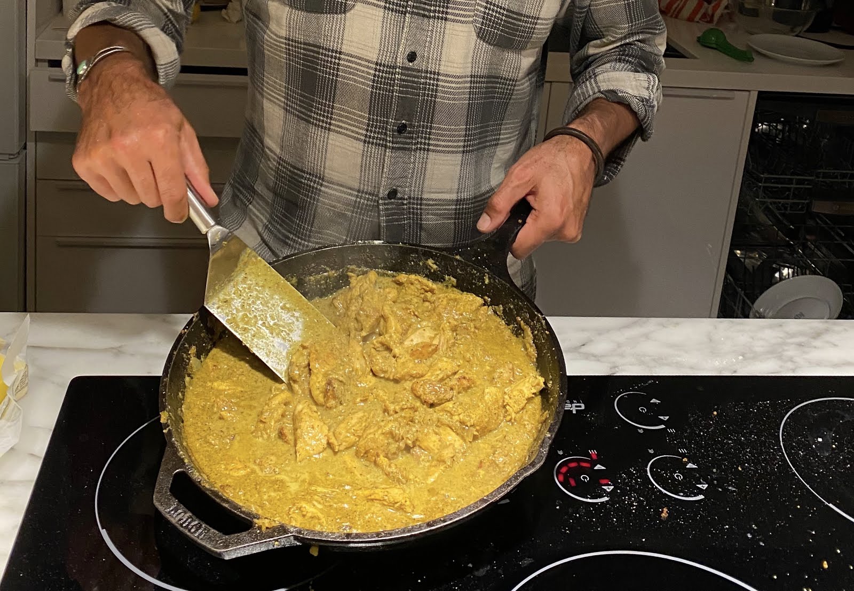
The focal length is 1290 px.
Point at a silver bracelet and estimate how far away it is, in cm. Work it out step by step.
Pixel: (94, 61)
Opposite edges: (74, 85), (122, 45)
Span in pixels = √((122 − 74)² + (85 − 45)²) = 62 px
True span ≈ 5.5 cm
Depth = focal length × true span / span in pixels = 1290 × 5.5 / 62 = 114.4 cm
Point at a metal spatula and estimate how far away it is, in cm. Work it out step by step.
Pixel: (254, 295)
Opposite edges: (187, 184), (293, 347)
Span in pixels = √((293 − 187)² + (347 − 184)²) = 194 px
True span ≈ 16.6 cm
Depth = focal length × true span / span in pixels = 1290 × 16.6 / 194 = 110.4 cm
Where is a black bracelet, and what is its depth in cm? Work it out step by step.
Pixel: (589, 145)
Opposite edges: (558, 127), (604, 166)
Span in pixels = √((604 − 558)² + (166 − 127)²) = 60 px
True span ≈ 5.8 cm
Depth = focal length × true span / span in pixels = 1290 × 5.8 / 60 = 124.7 cm
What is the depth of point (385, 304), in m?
1.172
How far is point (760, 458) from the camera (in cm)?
109.6
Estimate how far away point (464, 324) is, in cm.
118.4
